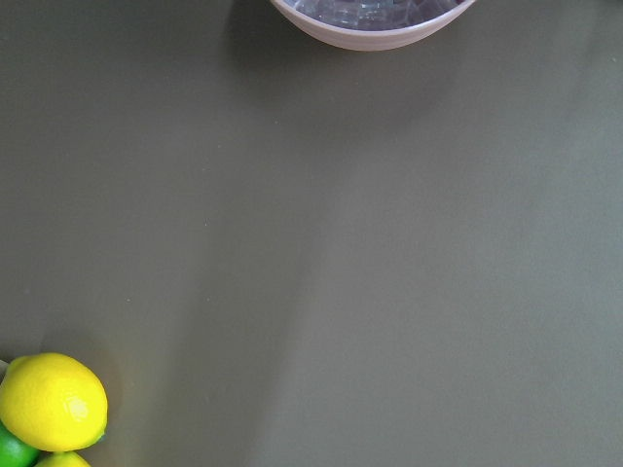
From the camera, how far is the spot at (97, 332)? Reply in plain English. I'd say 0.401 m.
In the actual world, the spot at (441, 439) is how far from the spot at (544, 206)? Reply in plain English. Roughly 0.214 m in a straight line.
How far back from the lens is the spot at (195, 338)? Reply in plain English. I'd estimate 0.395 m.
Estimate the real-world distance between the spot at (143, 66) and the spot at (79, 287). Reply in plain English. That's roughly 0.207 m.
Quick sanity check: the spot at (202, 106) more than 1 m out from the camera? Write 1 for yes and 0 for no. 0
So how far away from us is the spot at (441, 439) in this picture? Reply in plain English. 0.379 m.
